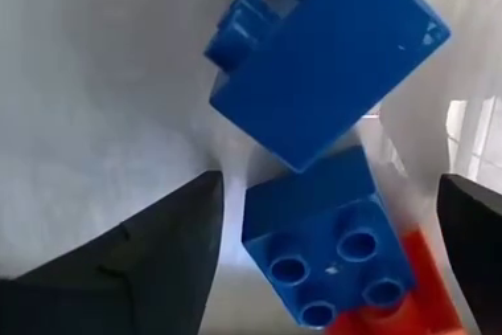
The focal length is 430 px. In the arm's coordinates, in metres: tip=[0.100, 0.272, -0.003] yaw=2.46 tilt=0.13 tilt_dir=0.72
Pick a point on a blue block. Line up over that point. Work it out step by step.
Blue block: pixel (321, 241)
Where the gripper would land: (333, 192)
Offset right in the picture: about -0.004 m
Offset up in the picture: about 0.005 m, after correcting for the viewing angle (in raw pixels, the point is below the landing spot)
Picture right, in the arm's axes = (cos(yaw), sin(yaw)) = (cos(2.46), sin(2.46)) = (-0.777, 0.630)
Picture up, in the arm's axes = (-sin(yaw), cos(yaw)) = (-0.630, -0.777)
Move = offset right * picture right + offset up * picture up = -0.004 * (-0.777, 0.630) + 0.005 * (-0.630, -0.777) = (0.000, -0.006) m
Target = tip + move = (0.100, 0.272) + (0.000, -0.006) = (0.100, 0.266) m
Length of the move = sqrt(0.000^2 + (-0.006)^2) = 0.006 m
Lined up before moving (within 0.02 m)? 0.006 < 0.02, so yes
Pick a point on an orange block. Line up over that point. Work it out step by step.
Orange block: pixel (415, 331)
Where the gripper would land: (333, 192)
Offset right in the picture: about 0.017 m
Offset up in the picture: about -0.016 m
Picture right, in the arm's axes = (cos(yaw), sin(yaw)) = (cos(2.46), sin(2.46)) = (-0.777, 0.630)
Picture up, in the arm's axes = (-sin(yaw), cos(yaw)) = (-0.630, -0.777)
Move = offset right * picture right + offset up * picture up = 0.017 * (-0.777, 0.630) + (-0.016) * (-0.630, -0.777) = (-0.003, 0.023) m
Target = tip + move = (0.100, 0.272) + (-0.003, 0.023) = (0.097, 0.295) m
Length of the move = sqrt((-0.003)^2 + 0.023^2) = 0.023 m
Lined up before moving (within 0.02 m)? 0.023 >= 0.02, so no
